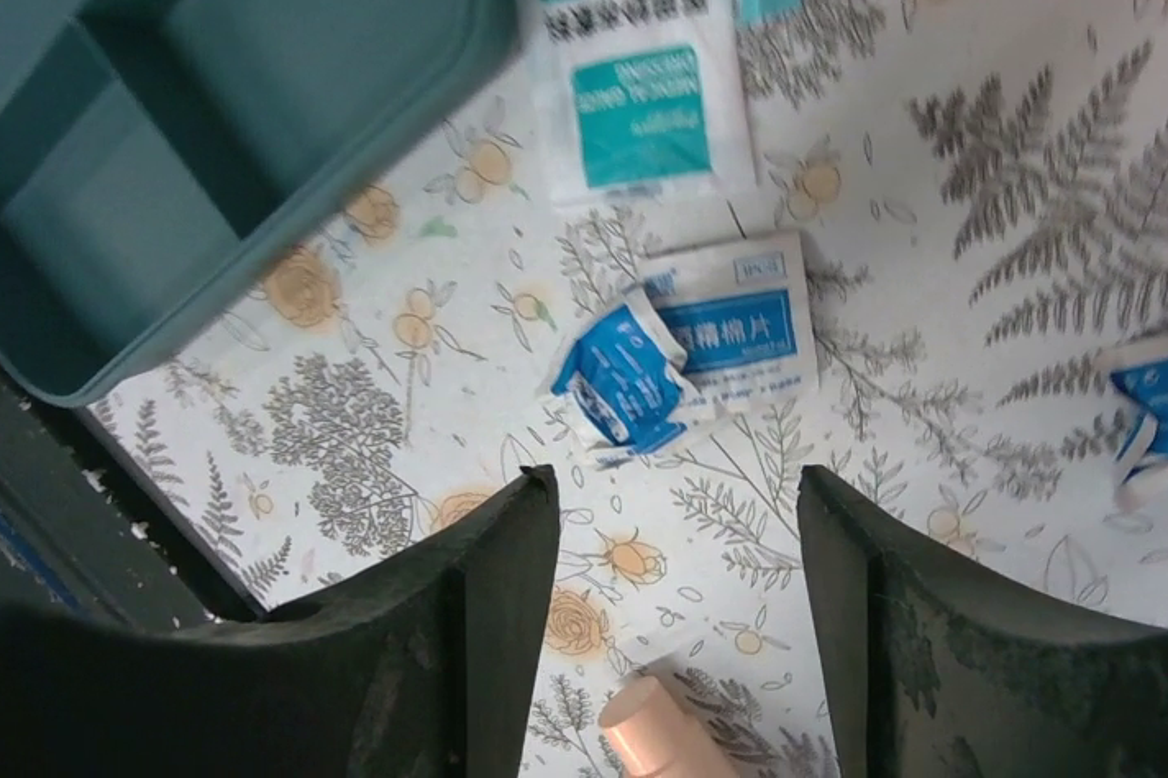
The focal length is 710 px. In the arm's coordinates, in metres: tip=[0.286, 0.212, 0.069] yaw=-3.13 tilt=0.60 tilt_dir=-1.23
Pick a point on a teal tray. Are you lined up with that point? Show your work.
Teal tray: pixel (194, 112)
Spot straight below the gripper: (724, 395)
Gap right in the picture ~ -0.162 m
Gap up in the picture ~ 0.080 m
Picture right, in the arm's axes = (cos(yaw), sin(yaw)) = (cos(-3.13), sin(-3.13)) = (-1.000, -0.012)
Picture up, in the arm's axes = (-sin(yaw), cos(yaw)) = (0.012, -1.000)
Move = gap right * picture right + gap up * picture up = -0.162 * (-1.000, -0.012) + 0.080 * (0.012, -1.000) = (0.163, -0.078) m
New position = tip + move = (0.286, 0.212) + (0.163, -0.078) = (0.449, 0.134) m
Distance to move = sqrt(0.163**2 + (-0.078)**2) = 0.181 m
Lined up (within 0.02 m)? 0.181 >= 0.02, so no
